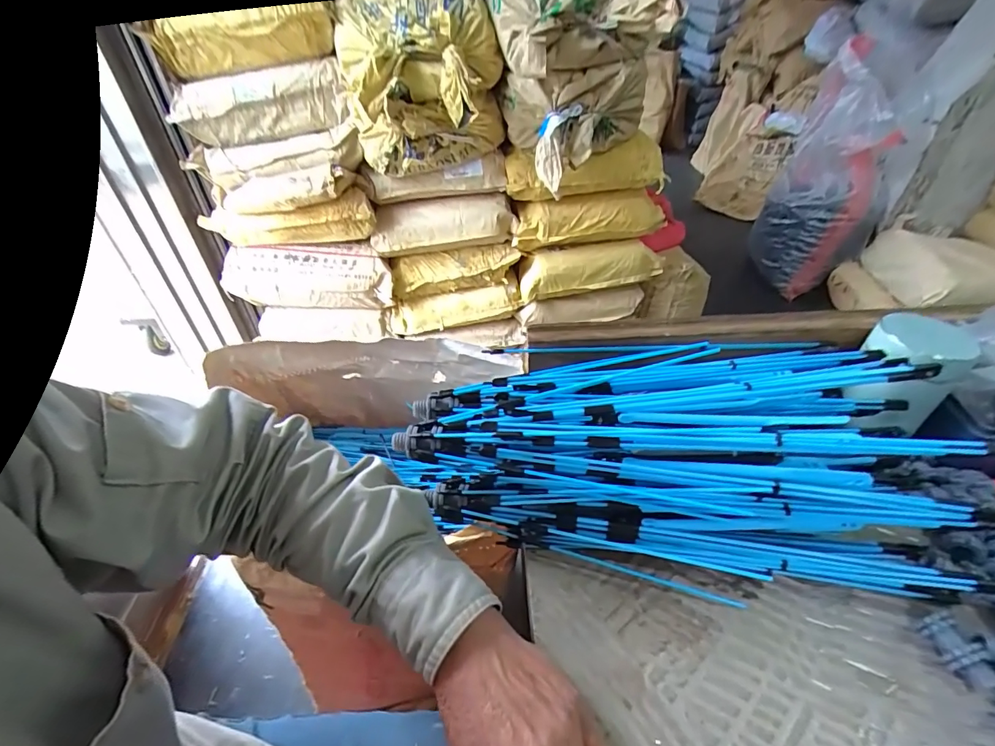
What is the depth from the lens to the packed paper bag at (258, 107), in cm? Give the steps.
Edge pixels: (168, 121), (345, 88)
Real size parallel to the image plane ≈ 41.2 cm
Size in pixels = √((345 − 168)² + (121 − 88)²) = 180 px
Focal length ≈ 440 px
Depth = focal length × real size / size in pixels = 440 × 41.2 / 180 = 100.7 cm
